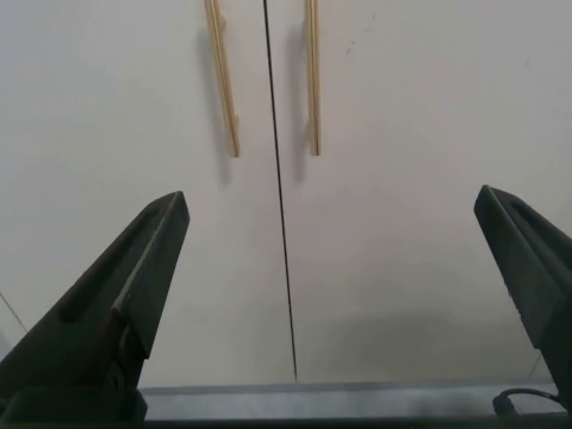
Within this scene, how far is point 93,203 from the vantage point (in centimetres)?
45.8

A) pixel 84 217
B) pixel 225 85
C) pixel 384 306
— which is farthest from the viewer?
pixel 384 306

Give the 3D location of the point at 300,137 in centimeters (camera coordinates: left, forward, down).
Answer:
(-1.6, 41.0, -8.0)

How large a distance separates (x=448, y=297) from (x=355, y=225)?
20.3 cm

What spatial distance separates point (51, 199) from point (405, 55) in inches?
16.04

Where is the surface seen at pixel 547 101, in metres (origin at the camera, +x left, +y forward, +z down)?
(-0.265, 0.384, -0.114)

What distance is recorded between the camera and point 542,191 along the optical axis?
448mm

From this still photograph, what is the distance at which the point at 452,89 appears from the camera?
378 millimetres

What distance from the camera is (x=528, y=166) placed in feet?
1.41

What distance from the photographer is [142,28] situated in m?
0.35

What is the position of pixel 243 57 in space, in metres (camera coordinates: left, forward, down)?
(0.038, 0.361, -0.143)

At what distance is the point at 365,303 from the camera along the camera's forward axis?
0.57 meters

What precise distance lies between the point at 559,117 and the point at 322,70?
25.4 cm

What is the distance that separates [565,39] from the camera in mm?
348

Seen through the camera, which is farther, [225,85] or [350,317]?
[350,317]

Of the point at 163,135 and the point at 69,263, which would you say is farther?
the point at 69,263

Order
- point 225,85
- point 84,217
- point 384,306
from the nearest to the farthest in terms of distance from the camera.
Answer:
point 225,85 < point 84,217 < point 384,306

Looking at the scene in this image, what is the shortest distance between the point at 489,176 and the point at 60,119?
1.506 ft

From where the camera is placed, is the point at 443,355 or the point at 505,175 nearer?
the point at 505,175

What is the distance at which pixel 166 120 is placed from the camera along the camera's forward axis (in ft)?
1.31

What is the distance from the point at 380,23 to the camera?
34.2 centimetres

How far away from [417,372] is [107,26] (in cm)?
67.5

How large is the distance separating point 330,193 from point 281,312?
0.22m
